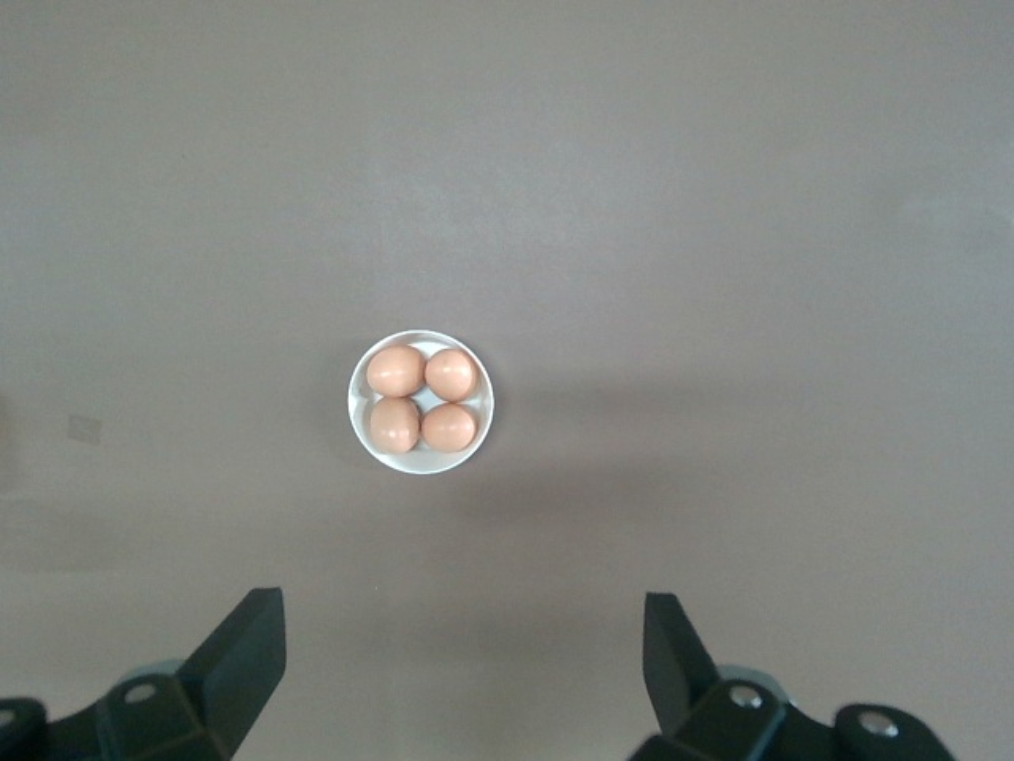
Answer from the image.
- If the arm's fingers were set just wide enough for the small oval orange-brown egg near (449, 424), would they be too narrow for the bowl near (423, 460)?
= yes
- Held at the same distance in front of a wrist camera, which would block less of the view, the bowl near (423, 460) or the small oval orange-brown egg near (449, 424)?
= the small oval orange-brown egg
